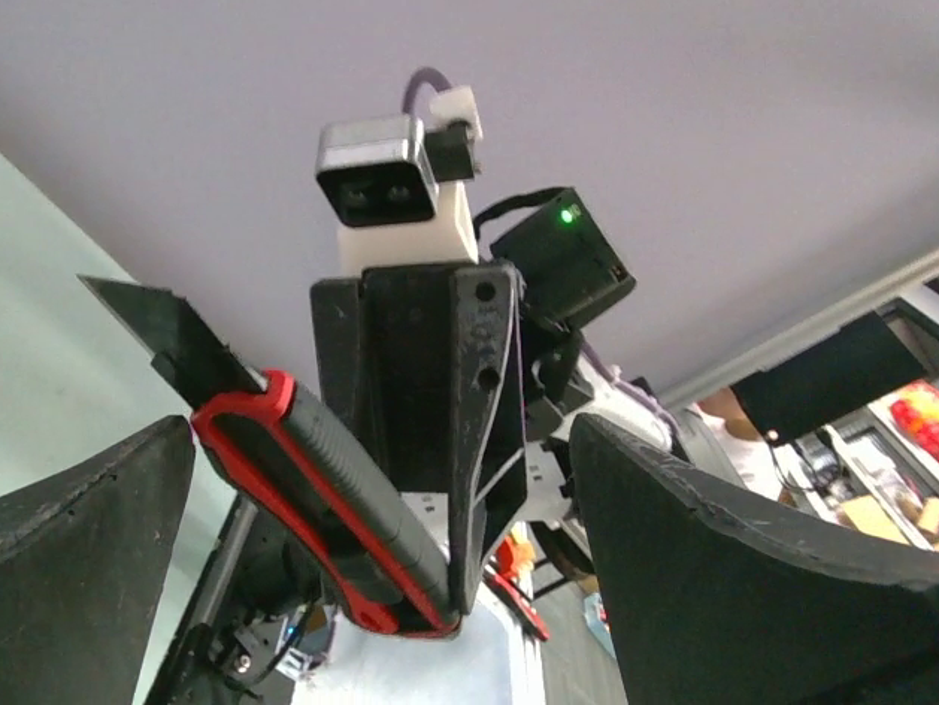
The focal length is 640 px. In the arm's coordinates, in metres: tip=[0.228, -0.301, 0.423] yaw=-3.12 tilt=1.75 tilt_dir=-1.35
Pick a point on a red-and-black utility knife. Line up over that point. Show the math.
Red-and-black utility knife: at (285, 451)
Spot straight below the gripper: (333, 455)
Error right in the image ≈ -0.010 m
Error up in the image ≈ -0.003 m
Image right, in the arm's axes = (cos(yaw), sin(yaw)) = (cos(-3.12), sin(-3.12)) = (-1.000, -0.022)
Image up, in the arm's axes = (-sin(yaw), cos(yaw)) = (0.022, -1.000)
Move = error right · image right + error up · image up = -0.010 · (-1.000, -0.022) + (-0.003) · (0.022, -1.000) = (0.010, 0.003) m
Target = tip + move = (0.228, -0.301) + (0.010, 0.003) = (0.238, -0.298) m
Distance to move = √(0.010² + 0.003²) = 0.010 m
Lined up before the move (within 0.02 m)? 0.010 < 0.02, so yes
